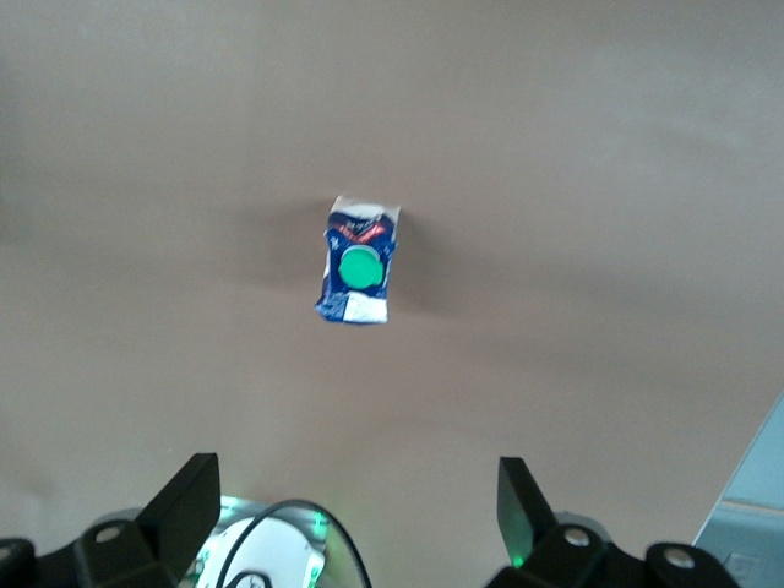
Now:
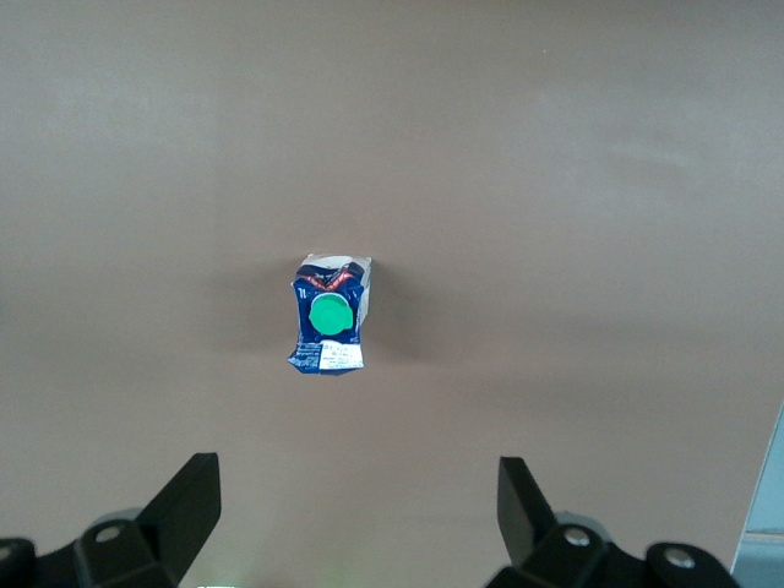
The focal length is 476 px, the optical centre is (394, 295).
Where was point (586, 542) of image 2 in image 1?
on the gripper
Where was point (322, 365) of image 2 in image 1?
[347, 316]
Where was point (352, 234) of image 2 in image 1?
[384, 181]
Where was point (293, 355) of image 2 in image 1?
[320, 303]
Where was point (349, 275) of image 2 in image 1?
[381, 229]
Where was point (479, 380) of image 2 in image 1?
[491, 339]
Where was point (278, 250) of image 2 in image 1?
[308, 189]
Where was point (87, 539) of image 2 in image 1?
on the gripper
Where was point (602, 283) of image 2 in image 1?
[628, 259]
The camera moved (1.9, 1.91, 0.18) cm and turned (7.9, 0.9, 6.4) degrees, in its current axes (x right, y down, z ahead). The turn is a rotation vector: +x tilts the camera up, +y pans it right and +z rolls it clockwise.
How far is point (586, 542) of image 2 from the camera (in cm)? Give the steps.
Match in image 1: it moves with the camera, so can't triangulate
Depth ≈ 10.2 cm
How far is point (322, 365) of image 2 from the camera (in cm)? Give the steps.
Match in image 1: (347, 316)
Lens distortion: small
Without the rotation = (347, 316) rotated by (-7.9, -0.9, -6.4) degrees = (345, 388)
Shift in x = 345 − 322 = 23 px
Pixels from centre = 345 − 394 = -49 px
Depth = (focal length × move right − pixels from centre × move ahead) / shift = (476 × 1.9 − (-49) × 0.18) / 23 = (904.4 − (-8.82)) / 23 = 913.22 / 23 = 39.7 cm
